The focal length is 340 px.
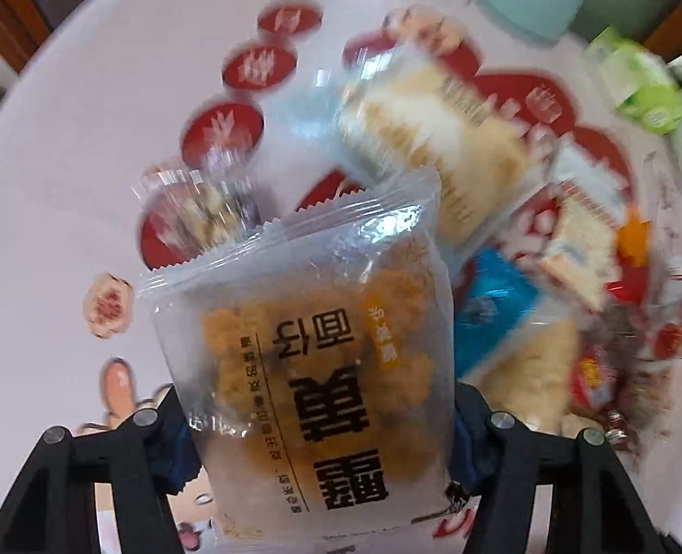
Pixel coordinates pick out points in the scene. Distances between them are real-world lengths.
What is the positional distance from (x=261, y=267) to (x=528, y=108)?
0.274 metres

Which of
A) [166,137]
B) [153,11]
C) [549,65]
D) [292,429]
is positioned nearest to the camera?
[292,429]

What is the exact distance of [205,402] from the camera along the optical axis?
0.077 m

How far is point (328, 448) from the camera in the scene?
0.252 ft

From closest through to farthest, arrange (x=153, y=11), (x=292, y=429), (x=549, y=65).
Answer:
(x=292, y=429) < (x=153, y=11) < (x=549, y=65)

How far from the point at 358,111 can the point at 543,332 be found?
0.162 metres

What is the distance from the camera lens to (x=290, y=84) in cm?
20.6

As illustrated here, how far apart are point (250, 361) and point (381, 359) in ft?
0.105

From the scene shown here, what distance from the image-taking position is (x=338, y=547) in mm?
153

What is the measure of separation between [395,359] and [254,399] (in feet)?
0.118

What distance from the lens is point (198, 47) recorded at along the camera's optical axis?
207 mm

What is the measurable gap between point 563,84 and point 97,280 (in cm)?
43.8

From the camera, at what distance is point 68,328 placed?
0.523 feet

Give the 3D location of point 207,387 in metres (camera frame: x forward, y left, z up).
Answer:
(0.077, 0.033, -0.028)

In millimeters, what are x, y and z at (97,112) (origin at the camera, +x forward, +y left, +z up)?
(188, 188, 128)

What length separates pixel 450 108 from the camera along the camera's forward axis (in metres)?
0.185

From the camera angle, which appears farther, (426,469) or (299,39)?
(299,39)

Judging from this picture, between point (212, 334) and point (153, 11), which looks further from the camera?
point (153, 11)

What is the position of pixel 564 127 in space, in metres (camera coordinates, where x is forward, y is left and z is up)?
(0.232, -0.205, 0.131)

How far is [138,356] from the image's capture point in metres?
0.163

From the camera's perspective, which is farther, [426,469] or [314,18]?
[314,18]

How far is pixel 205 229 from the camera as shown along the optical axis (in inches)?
7.13

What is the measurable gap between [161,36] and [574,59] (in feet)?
1.459
